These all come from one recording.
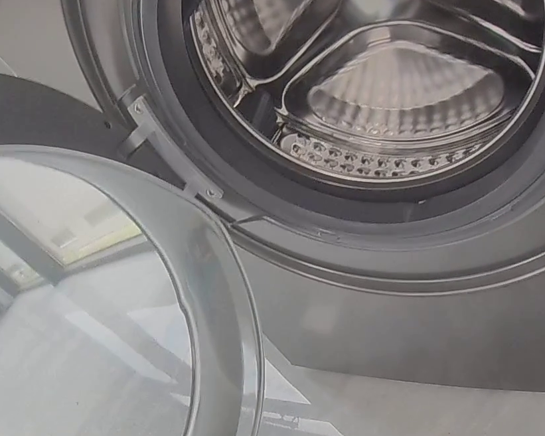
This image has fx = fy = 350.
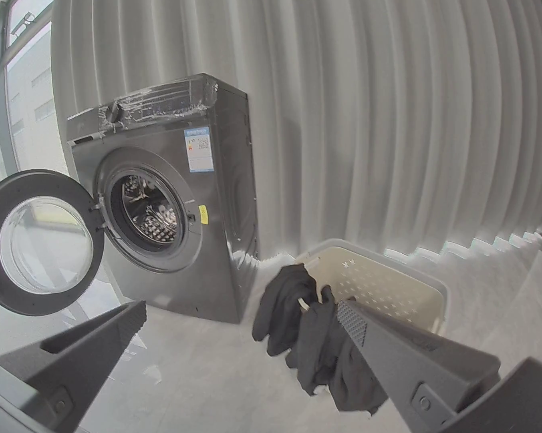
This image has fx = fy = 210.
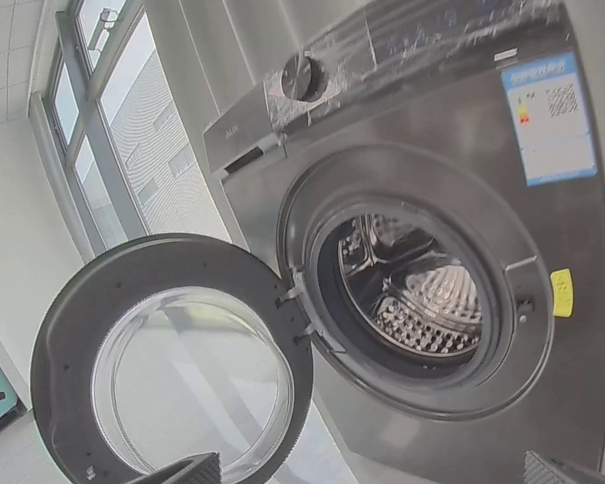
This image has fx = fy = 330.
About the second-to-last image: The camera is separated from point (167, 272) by 68.0 cm.
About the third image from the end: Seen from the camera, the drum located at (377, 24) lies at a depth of 46.0 cm.
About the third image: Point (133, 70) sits 197.9 cm from the camera.
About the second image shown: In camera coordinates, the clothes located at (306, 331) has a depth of 39.7 cm.
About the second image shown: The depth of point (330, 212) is 103.5 cm.
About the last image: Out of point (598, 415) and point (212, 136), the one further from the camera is point (212, 136).
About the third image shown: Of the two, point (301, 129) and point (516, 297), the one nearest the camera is point (516, 297).
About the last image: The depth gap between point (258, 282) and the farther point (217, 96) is 55.9 cm.
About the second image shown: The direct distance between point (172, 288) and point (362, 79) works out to 110.9 cm.
